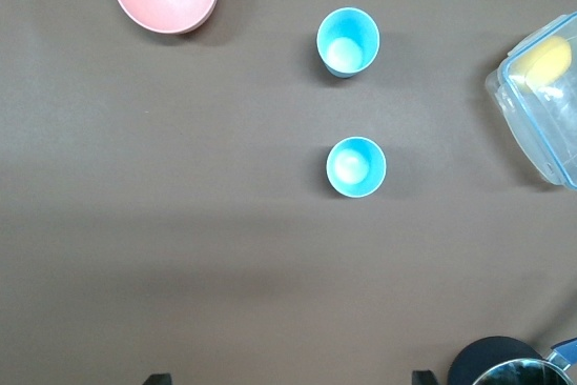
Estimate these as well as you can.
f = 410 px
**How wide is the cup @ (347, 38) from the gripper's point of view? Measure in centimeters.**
8.3 centimeters.

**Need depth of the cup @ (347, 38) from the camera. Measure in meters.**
0.568 meters.

